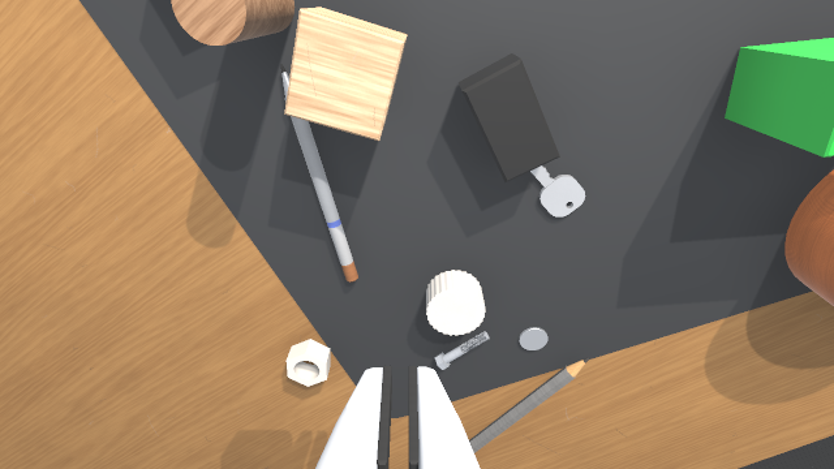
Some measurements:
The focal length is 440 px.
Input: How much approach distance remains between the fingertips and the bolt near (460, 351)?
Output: About 15.0 cm
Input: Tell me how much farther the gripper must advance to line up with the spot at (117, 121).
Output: About 16.2 cm
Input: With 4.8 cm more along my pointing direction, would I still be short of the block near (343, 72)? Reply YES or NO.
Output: YES
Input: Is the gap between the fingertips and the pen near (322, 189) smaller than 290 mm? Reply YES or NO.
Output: YES
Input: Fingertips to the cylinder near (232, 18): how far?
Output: About 12.8 cm
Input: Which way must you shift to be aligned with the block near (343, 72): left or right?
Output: Left
